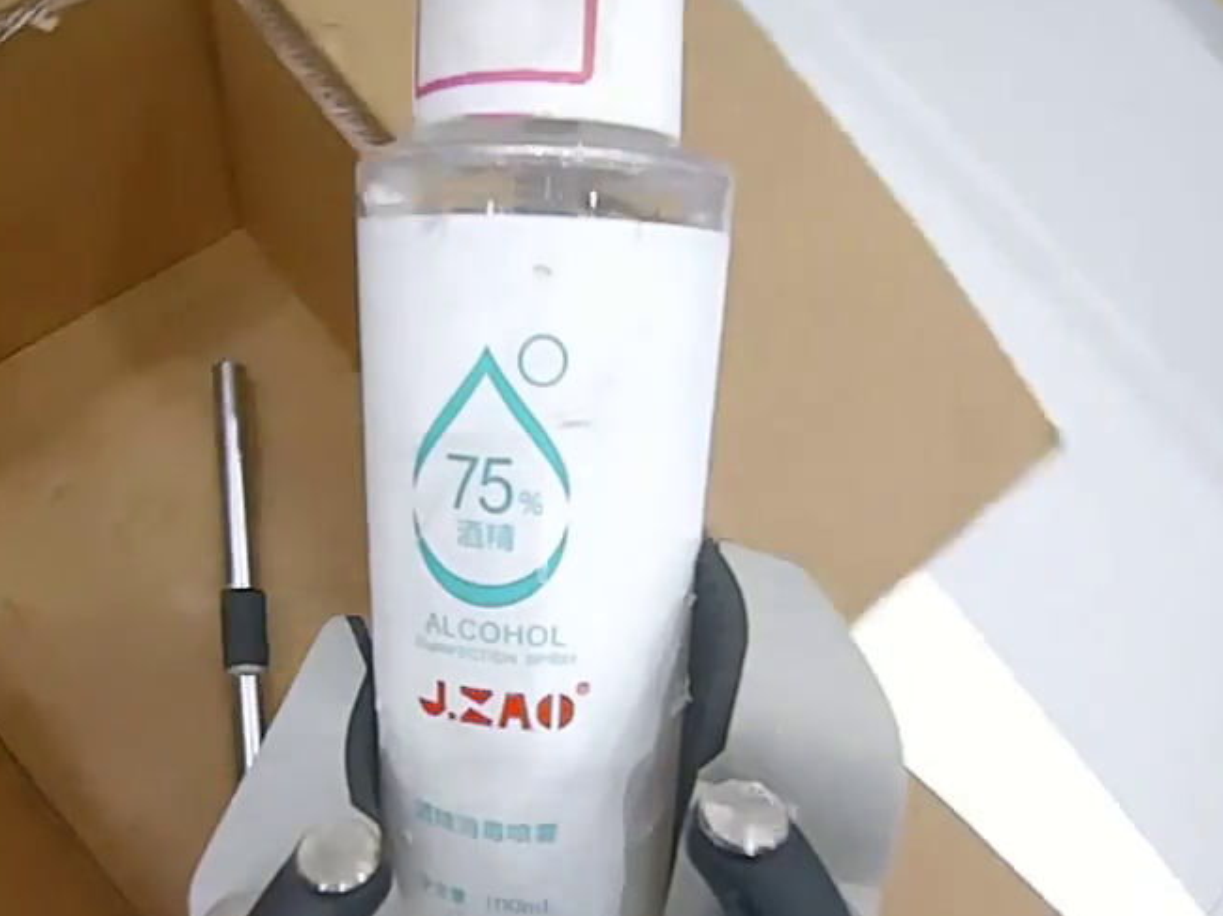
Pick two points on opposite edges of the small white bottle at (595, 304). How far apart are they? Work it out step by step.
Real size ≈ 4.0 cm
Edges: (362, 304), (723, 304)
Size in the image = 723 - 362 = 361 px
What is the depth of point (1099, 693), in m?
1.284
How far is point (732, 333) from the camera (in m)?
0.294
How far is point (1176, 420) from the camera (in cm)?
142.3
